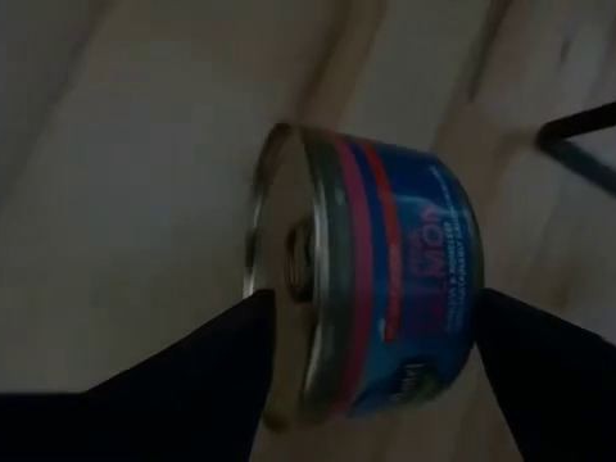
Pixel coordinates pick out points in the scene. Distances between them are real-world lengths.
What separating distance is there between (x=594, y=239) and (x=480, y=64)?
10.1 centimetres

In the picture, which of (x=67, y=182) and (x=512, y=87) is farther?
(x=512, y=87)

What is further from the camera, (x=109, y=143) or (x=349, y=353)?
(x=109, y=143)

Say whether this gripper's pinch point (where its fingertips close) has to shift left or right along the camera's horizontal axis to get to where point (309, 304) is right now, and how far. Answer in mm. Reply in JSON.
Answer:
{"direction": "left", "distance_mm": 18}

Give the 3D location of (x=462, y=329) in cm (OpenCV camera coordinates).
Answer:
(3.5, 2.2, 9.2)

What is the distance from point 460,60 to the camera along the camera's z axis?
0.579ft

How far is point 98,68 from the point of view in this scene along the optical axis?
0.147 metres

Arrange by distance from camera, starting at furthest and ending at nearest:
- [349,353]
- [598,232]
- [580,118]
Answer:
[598,232] > [580,118] > [349,353]

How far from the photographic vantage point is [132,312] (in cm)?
14.9

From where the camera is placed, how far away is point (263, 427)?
0.158m

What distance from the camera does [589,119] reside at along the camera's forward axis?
0.528 ft

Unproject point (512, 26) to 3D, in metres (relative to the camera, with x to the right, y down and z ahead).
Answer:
(0.093, -0.093, 0.182)

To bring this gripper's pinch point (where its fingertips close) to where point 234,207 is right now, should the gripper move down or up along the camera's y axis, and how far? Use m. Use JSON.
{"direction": "up", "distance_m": 0.028}

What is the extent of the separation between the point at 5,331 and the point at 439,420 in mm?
164

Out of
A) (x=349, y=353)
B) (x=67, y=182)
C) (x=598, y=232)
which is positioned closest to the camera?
(x=349, y=353)

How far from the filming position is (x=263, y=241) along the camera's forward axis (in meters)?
0.138

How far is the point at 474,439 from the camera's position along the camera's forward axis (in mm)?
177

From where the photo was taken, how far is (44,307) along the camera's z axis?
14.3 cm

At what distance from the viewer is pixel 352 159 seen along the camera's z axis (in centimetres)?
9.4

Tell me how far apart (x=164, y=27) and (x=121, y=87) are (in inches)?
1.05

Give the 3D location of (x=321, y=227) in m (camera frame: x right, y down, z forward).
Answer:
(0.003, -0.001, 0.084)

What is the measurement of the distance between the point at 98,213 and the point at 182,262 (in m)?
0.032

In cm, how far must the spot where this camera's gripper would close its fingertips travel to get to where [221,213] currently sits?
7.3

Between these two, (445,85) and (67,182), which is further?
(445,85)

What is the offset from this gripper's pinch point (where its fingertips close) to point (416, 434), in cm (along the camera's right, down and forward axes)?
(2.7, 6.7, 6.3)

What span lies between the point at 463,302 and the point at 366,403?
0.105 ft

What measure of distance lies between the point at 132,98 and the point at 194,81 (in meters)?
0.022
